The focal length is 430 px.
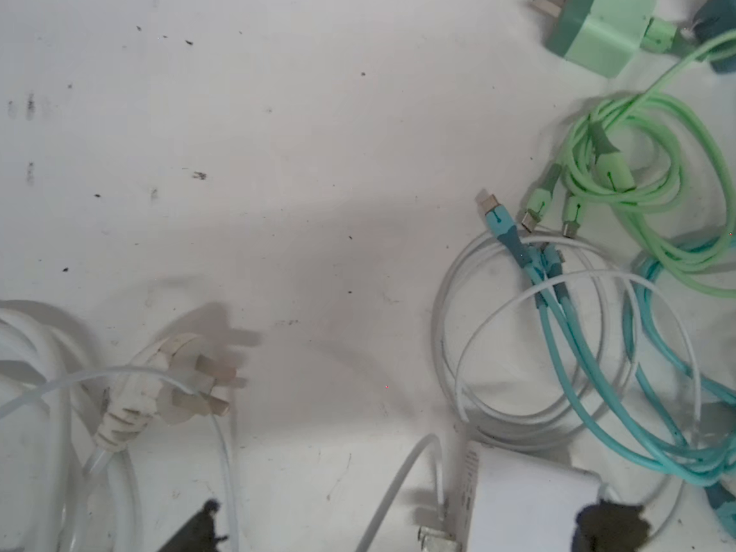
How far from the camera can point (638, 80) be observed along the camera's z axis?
0.246 m

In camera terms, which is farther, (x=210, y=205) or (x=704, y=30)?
(x=704, y=30)

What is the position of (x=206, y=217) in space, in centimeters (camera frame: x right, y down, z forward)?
(-8.1, -2.7, 22.4)

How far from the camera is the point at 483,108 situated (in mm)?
241

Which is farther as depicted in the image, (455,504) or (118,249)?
(118,249)

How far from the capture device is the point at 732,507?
0.590ft

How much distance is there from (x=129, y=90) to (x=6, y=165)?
0.230ft

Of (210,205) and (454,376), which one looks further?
(210,205)

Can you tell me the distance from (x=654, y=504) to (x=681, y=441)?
3.0 cm

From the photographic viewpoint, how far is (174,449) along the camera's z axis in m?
0.195

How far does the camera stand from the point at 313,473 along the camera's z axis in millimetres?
192

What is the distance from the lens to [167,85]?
0.244 meters

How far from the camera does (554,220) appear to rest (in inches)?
8.81

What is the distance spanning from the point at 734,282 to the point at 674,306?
3.8cm

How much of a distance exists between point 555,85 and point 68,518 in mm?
311

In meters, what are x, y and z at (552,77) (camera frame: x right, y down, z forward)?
(0.107, -0.107, 0.246)

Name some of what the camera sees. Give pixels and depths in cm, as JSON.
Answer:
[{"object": "mint charger", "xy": [601, 19], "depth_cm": 22.4}]

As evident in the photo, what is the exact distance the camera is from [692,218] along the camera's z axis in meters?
0.224
